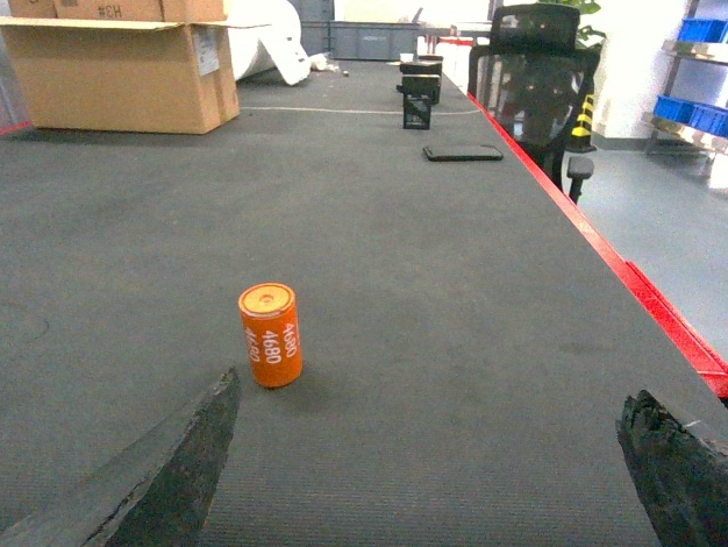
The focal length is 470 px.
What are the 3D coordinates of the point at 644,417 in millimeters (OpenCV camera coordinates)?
(56, 29, 91)

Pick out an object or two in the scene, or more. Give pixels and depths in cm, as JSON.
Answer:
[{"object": "red strip", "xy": [659, 308], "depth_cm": 51.9}]

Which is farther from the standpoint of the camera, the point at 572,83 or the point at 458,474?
the point at 572,83

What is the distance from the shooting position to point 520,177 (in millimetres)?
931

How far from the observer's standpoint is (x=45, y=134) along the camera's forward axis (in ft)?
3.837

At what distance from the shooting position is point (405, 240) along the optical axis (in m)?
0.668

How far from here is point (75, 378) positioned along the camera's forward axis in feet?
1.360

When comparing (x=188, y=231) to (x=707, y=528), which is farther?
(x=188, y=231)

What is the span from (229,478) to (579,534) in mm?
240

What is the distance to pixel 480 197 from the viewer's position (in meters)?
0.829

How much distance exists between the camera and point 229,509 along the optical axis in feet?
1.035

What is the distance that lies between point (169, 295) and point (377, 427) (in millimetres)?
303

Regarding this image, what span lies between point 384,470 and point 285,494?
0.072 meters

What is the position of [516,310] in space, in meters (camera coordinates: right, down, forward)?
(0.169, 0.041, 0.513)

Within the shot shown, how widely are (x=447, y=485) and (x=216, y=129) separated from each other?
1.139 meters

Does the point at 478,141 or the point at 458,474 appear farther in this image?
the point at 478,141

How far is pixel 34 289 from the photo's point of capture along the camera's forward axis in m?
0.544

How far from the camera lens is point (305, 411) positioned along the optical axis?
38.3 centimetres
